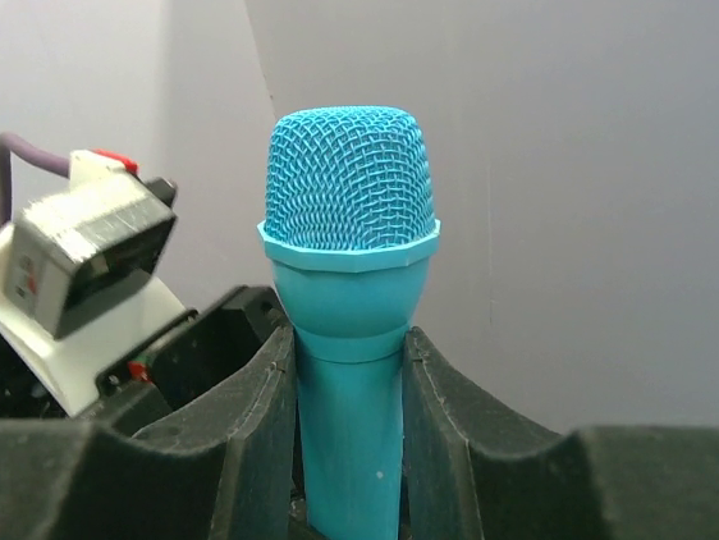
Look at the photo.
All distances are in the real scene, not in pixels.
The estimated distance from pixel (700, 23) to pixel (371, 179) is 42.0 centimeters.
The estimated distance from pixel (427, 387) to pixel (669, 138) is 45.3 centimeters.
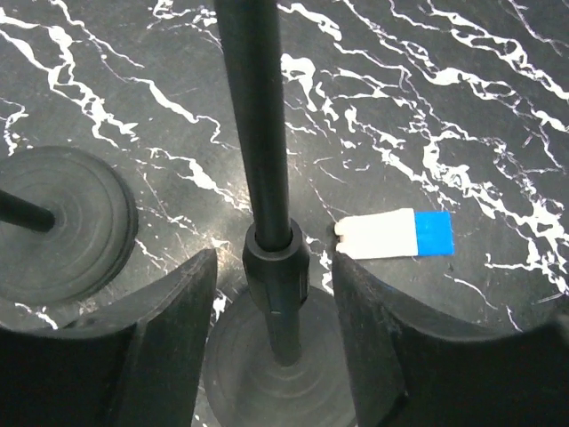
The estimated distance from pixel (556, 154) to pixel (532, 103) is 5.2 centimeters.
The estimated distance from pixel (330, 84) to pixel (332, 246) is 14.1 centimeters.
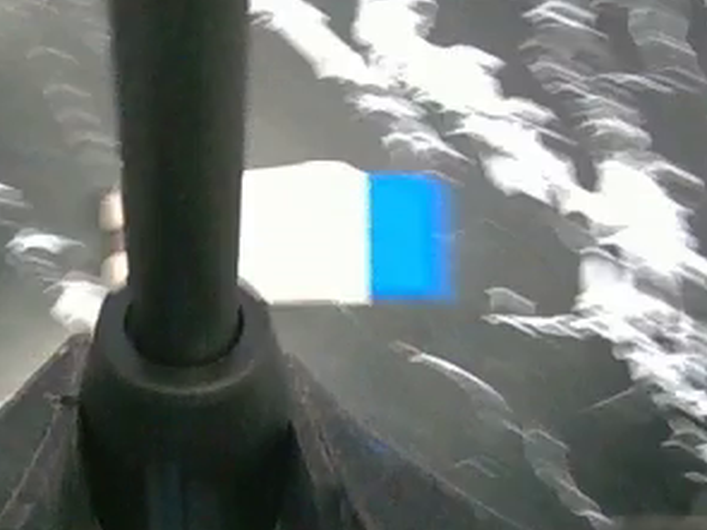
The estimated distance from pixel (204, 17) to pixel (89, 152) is 17.5 centimeters.
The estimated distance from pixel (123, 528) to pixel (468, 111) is 21.2 centimeters.
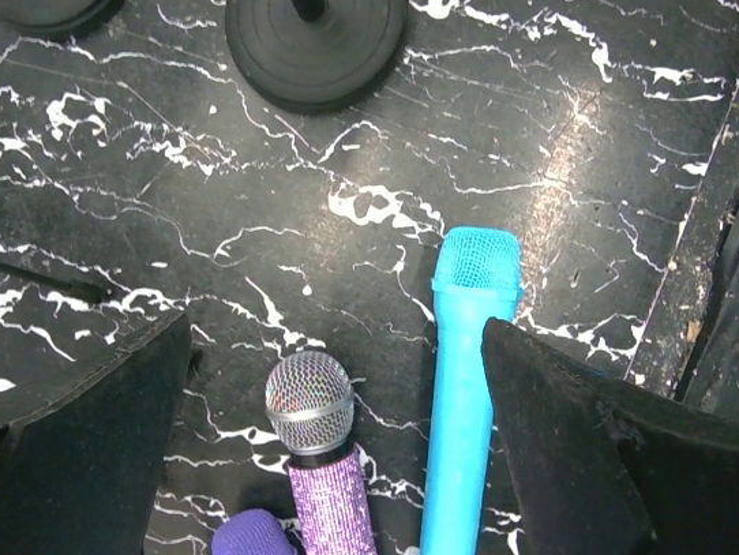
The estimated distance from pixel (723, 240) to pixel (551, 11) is 16.9 centimeters.
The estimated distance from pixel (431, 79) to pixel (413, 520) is 26.9 centimeters.
